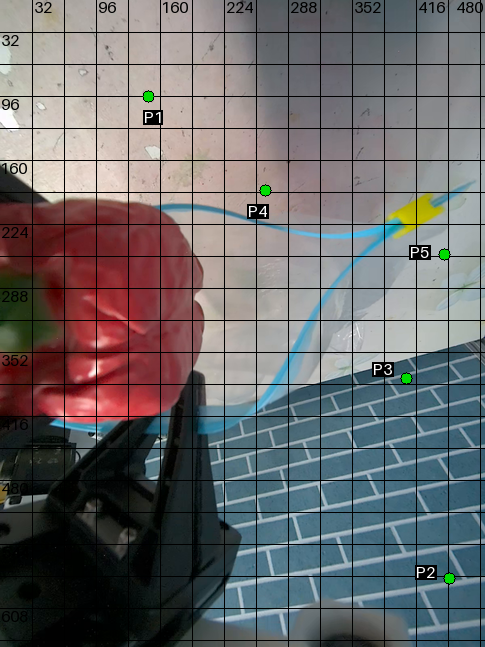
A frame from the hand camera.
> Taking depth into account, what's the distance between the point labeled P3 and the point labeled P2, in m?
approximately 0.337 m
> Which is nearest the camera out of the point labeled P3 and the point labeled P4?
the point labeled P4
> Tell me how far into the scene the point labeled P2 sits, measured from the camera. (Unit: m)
approximately 0.482 m
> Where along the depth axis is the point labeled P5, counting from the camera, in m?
approximately 0.372 m
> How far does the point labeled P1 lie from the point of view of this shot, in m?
approximately 0.179 m
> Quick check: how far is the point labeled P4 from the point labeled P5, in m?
approximately 0.259 m
